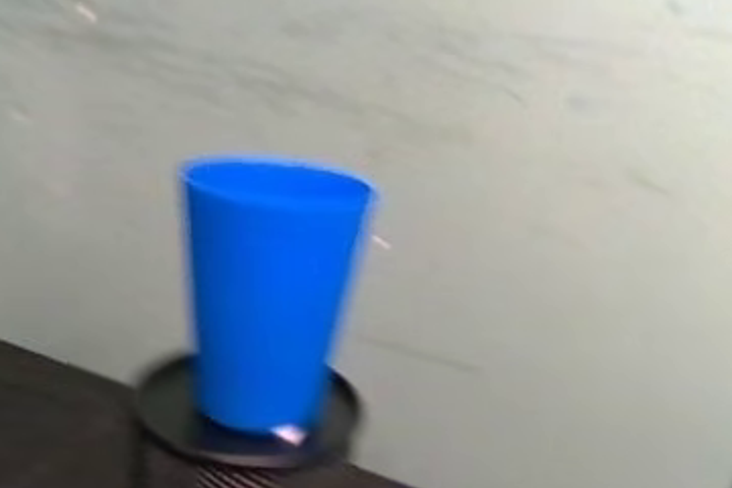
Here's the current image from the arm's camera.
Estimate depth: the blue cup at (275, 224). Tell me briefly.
233 mm.

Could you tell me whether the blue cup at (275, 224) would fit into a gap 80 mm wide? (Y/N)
Y

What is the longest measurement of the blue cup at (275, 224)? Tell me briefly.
Around 95 mm, longest side.

